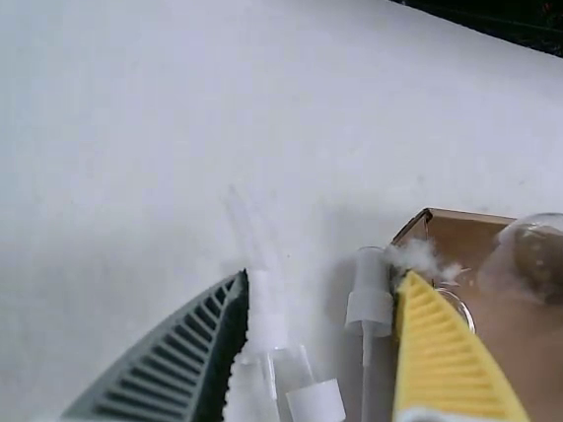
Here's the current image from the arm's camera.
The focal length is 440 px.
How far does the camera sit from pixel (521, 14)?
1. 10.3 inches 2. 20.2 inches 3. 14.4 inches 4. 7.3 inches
2. 20.2 inches
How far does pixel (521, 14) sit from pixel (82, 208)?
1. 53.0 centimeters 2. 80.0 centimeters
1. 53.0 centimeters
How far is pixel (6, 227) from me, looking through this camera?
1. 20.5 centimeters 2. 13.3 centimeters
1. 20.5 centimeters
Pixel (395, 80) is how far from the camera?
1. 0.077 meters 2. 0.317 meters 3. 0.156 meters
2. 0.317 meters
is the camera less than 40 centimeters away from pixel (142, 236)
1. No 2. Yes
2. Yes
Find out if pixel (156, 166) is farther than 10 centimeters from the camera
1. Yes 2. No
1. Yes
